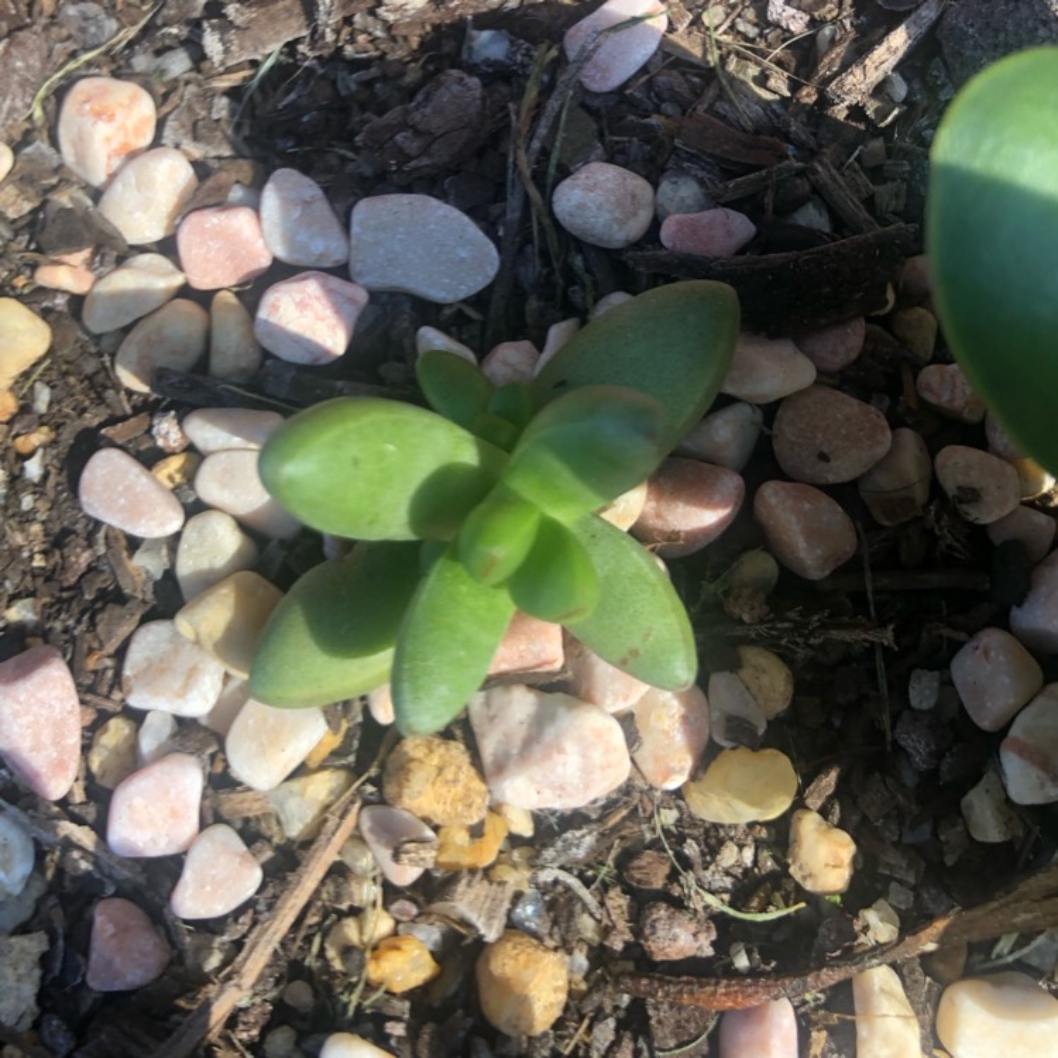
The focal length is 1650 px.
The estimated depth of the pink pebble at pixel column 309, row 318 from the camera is 29.6 cm.
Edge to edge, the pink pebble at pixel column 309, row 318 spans 1.7 cm.
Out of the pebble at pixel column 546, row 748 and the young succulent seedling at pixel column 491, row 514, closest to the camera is the young succulent seedling.
